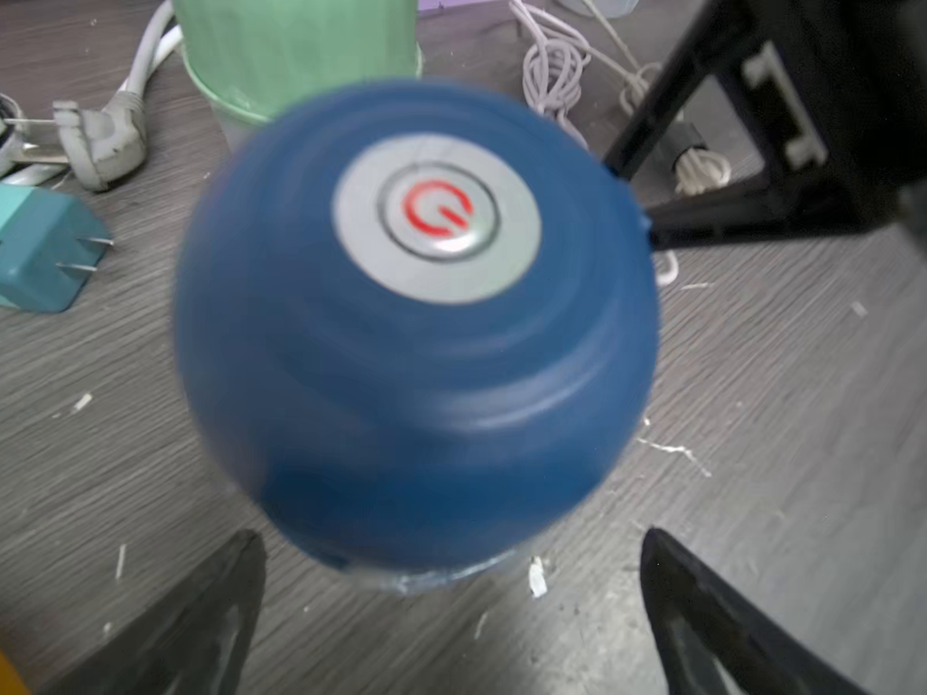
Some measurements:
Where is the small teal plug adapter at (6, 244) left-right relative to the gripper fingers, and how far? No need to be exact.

left: 16cm

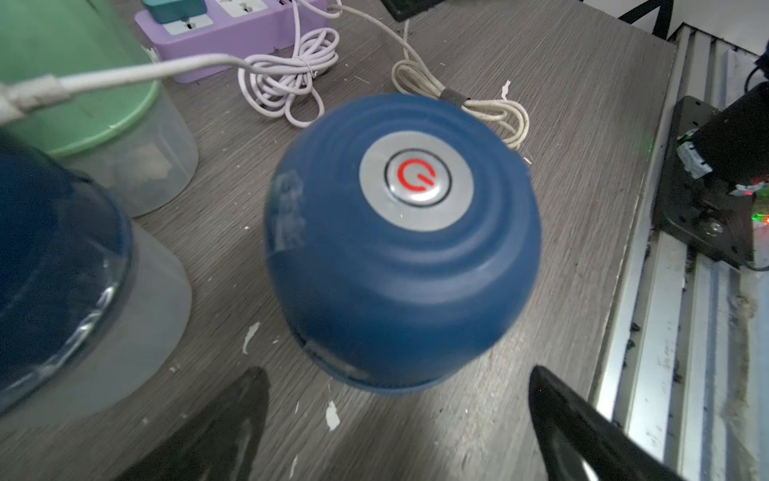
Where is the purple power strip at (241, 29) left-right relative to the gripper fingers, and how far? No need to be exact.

left: 13cm

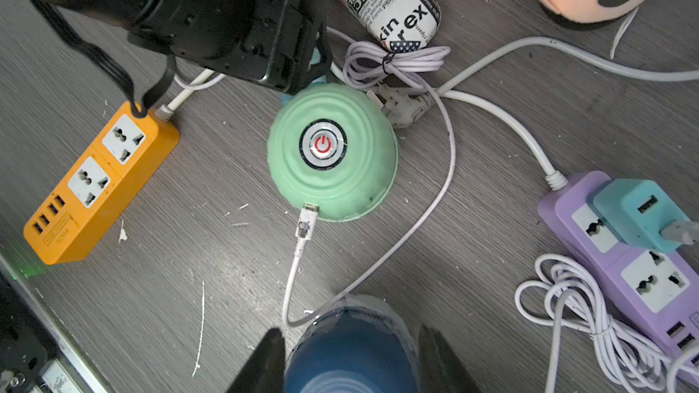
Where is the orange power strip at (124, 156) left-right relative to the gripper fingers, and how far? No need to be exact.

left: 22cm

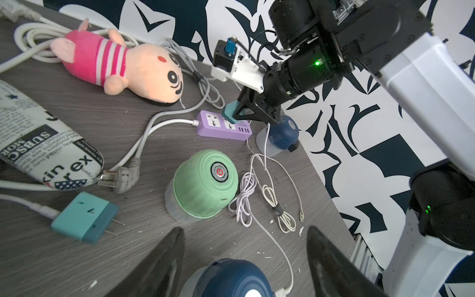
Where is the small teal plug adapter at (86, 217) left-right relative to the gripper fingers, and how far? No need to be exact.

left: 18cm

